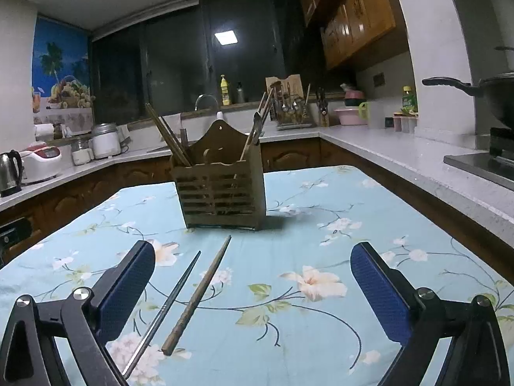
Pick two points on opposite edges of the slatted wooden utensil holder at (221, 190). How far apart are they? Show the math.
True span ~ 19.0 cm
Edge pixels: (212, 123), (222, 226)
Apparent span = sqrt((222 - 212)**2 + (226 - 123)**2) = 103 px
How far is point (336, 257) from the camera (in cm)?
27.8
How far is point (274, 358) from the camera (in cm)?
15.1
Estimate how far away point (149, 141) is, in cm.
208.1
